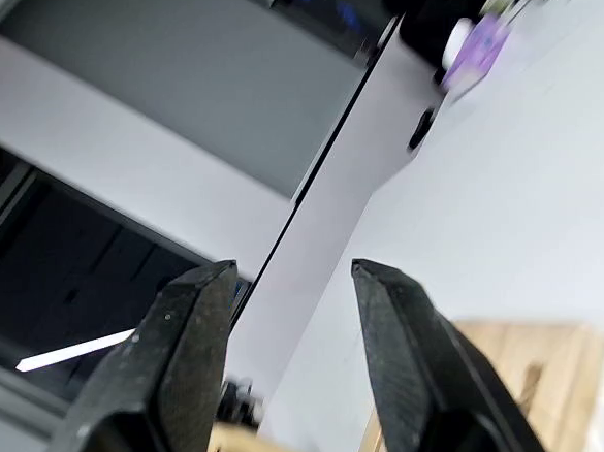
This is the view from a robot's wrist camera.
Of the seat board near (572, 388) and point (169, 324), the shallower in depth is point (169, 324).
From the seat board near (572, 388) to point (184, 350) it is 0.233 m.
Between point (223, 287) and point (493, 254), the lens is nearest to point (223, 287).
Point (503, 286) sits 0.310 m from the camera.
Along the optical axis, point (512, 224) is offset behind point (184, 350) by 0.284 m.
The vector from point (223, 287) to point (503, 286) has a length of 0.319 m.
A straight line from point (493, 254) to point (512, 224) would be 0.038 m long.
